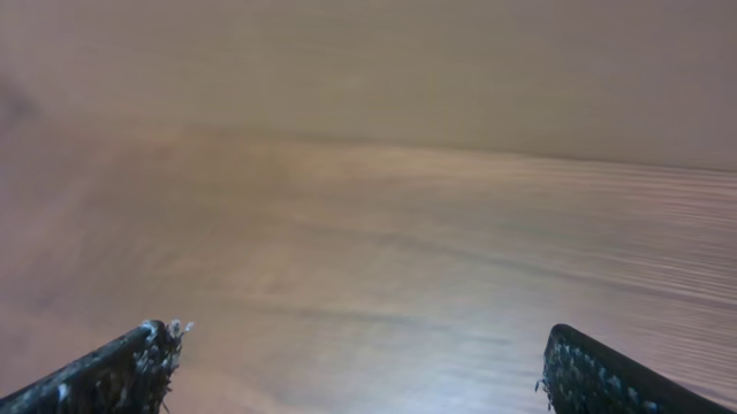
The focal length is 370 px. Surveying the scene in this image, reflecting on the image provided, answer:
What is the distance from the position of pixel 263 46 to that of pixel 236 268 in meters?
0.304

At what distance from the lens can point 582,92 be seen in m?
0.415

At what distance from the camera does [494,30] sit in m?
0.391

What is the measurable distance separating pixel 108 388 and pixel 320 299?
0.387 m

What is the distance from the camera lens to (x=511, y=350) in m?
0.373

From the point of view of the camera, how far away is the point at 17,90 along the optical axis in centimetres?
83.9

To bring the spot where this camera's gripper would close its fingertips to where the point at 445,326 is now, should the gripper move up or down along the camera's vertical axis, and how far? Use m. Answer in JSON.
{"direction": "down", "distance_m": 0.095}

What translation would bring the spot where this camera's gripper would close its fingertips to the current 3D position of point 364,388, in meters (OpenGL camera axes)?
(-0.001, -0.153, -0.285)

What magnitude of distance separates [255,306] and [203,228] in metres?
0.166

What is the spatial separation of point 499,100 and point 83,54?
70.4 cm

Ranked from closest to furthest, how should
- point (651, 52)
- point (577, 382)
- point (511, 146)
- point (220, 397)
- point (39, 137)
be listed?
point (577, 382), point (651, 52), point (220, 397), point (511, 146), point (39, 137)

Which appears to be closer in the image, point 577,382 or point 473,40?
point 577,382

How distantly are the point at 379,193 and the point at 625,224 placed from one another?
29.9 centimetres

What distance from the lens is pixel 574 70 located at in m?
0.398

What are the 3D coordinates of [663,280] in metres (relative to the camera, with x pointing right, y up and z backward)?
(0.310, -0.078, -0.383)

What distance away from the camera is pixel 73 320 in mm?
500

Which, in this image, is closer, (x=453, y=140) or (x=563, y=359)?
(x=563, y=359)

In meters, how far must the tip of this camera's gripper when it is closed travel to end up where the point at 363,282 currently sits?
0.359

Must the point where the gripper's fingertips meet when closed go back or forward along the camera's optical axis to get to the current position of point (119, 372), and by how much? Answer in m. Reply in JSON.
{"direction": "back", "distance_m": 0.024}

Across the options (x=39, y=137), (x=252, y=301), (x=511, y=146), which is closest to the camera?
(x=252, y=301)

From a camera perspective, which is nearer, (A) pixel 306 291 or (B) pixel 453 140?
(A) pixel 306 291

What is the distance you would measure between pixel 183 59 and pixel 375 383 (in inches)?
21.40

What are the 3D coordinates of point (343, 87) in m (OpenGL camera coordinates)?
(-0.030, 0.164, -0.523)

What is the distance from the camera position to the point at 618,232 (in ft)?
1.382

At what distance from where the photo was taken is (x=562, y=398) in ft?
0.286

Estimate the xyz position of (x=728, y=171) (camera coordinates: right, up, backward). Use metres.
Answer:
(0.426, 0.039, -0.435)

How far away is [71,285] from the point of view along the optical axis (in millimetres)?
535
